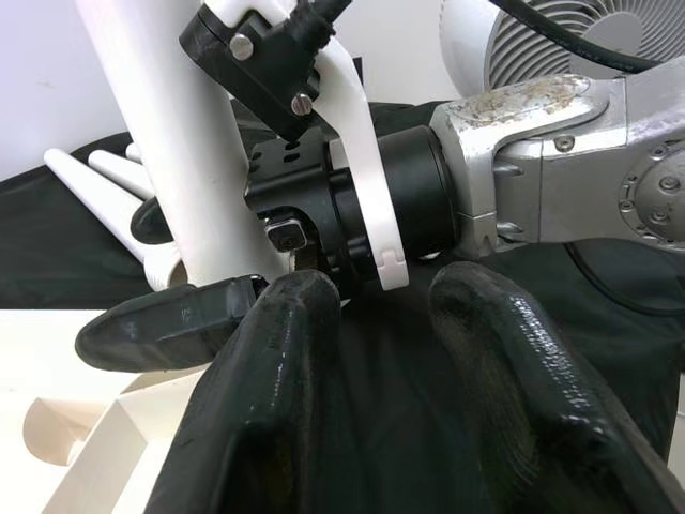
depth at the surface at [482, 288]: 80 mm.
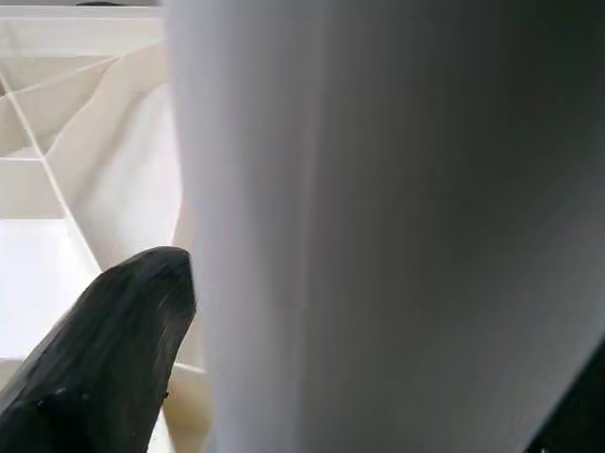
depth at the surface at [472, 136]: 47 mm.
